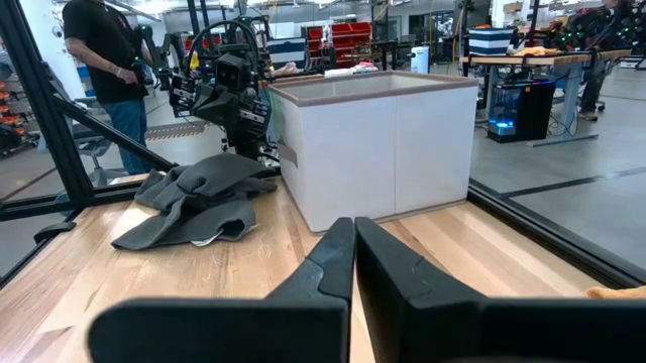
### Of the spot at pixel (220,260) and the spot at pixel (165,201), is the latter farther from the camera? Write 1 for yes and 0 for no.
1

### Which is the more faraway one, the spot at pixel (394,22) or the spot at pixel (556,45)?
spot at pixel (394,22)

### depth of the spot at pixel (334,264)
Give it in cm. Number only.
7.3

